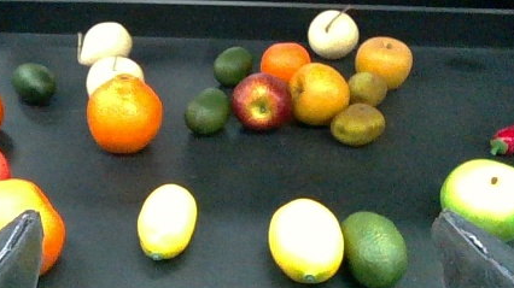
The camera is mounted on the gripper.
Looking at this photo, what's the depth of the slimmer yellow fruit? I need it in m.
Approx. 0.478 m

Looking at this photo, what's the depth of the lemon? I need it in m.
Approx. 0.439 m

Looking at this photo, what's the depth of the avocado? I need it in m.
Approx. 0.439 m

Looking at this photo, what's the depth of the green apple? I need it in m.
Approx. 0.469 m

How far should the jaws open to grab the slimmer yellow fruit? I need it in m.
Approx. 0.059 m

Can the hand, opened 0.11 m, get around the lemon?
Yes

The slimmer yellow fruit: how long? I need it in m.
Approx. 0.083 m

